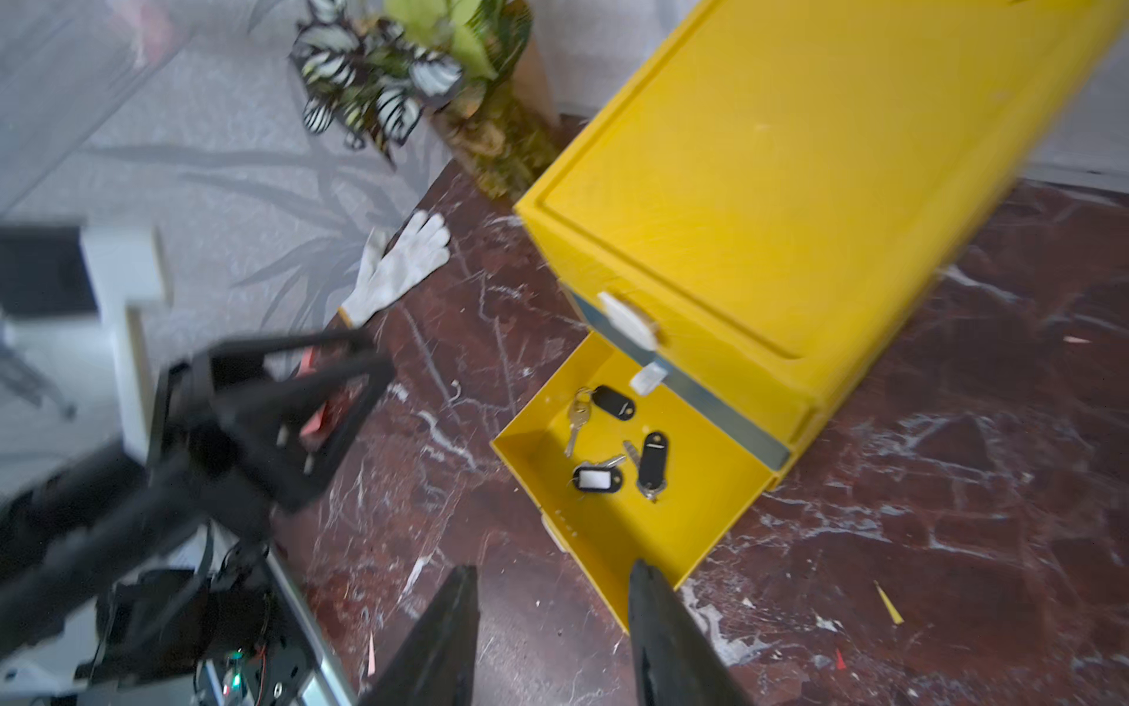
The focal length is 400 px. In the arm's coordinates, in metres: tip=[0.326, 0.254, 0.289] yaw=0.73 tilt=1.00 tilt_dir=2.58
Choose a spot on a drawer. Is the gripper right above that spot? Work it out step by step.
Drawer: at (609, 528)
Spot straight below the gripper: (683, 579)
Error right in the image ≈ -0.059 m
Error up in the image ≈ 0.038 m
Image right, in the arm's axes = (cos(yaw), sin(yaw)) = (cos(0.73), sin(0.73)) = (0.745, 0.667)
Image up, in the arm's axes = (-sin(yaw), cos(yaw)) = (-0.667, 0.745)
Move = error right × image right + error up × image up = -0.059 × (0.745, 0.667) + 0.038 × (-0.667, 0.745) = (-0.069, -0.011) m
New position = tip + move = (0.326, 0.254) + (-0.069, -0.011) = (0.257, 0.243) m
Length of the move = √((-0.069)² + (-0.011)²) = 0.070 m
Lined up (within 0.02 m)? 0.070 ≥ 0.02, so no
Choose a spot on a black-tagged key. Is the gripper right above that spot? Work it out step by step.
Black-tagged key: at (609, 400)
Spot straight below the gripper: (683, 579)
Error right in the image ≈ -0.051 m
Error up in the image ≈ 0.149 m
Image right, in the arm's axes = (cos(yaw), sin(yaw)) = (cos(0.73), sin(0.73)) = (0.745, 0.667)
Image up, in the arm's axes = (-sin(yaw), cos(yaw)) = (-0.667, 0.745)
Move = error right × image right + error up × image up = -0.051 × (0.745, 0.667) + 0.149 × (-0.667, 0.745) = (-0.137, 0.077) m
New position = tip + move = (0.326, 0.254) + (-0.137, 0.077) = (0.189, 0.331) m
Length of the move = √((-0.137)² + 0.077²) = 0.157 m
Lined up (within 0.02 m)? 0.157 ≥ 0.02, so no
